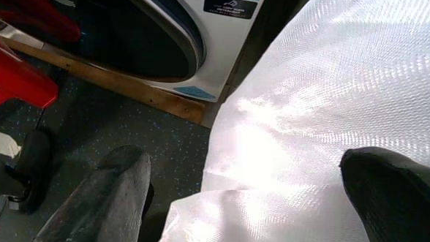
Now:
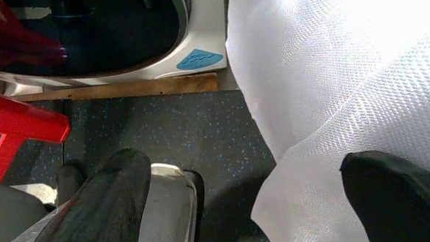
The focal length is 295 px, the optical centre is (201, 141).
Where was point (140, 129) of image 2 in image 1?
[118, 126]
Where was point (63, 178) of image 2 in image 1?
[32, 140]
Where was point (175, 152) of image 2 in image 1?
hidden
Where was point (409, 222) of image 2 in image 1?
on the gripper
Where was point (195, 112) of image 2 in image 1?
[172, 133]
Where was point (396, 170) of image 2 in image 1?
on the gripper
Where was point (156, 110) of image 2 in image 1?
[139, 116]
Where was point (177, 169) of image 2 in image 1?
hidden
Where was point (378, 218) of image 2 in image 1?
on the gripper
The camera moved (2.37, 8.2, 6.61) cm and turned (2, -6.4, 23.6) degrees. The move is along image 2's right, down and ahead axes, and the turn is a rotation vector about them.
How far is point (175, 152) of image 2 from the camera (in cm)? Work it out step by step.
In image 1: hidden, so can't triangulate
Estimated depth ≈ 63.9 cm
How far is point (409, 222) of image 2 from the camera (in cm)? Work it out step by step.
In image 1: it moves with the camera, so can't triangulate
Estimated depth ≈ 7.1 cm
